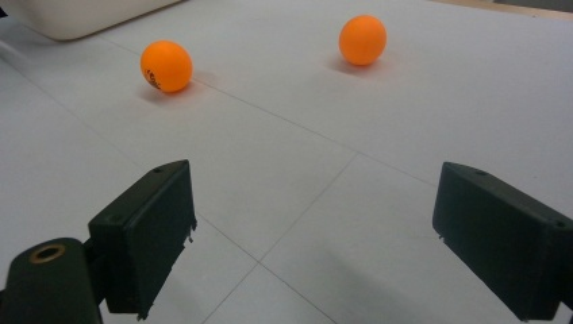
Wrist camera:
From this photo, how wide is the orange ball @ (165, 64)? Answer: That'd be about 38 millimetres.
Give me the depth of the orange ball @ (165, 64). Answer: Roughly 224 millimetres from the viewpoint.
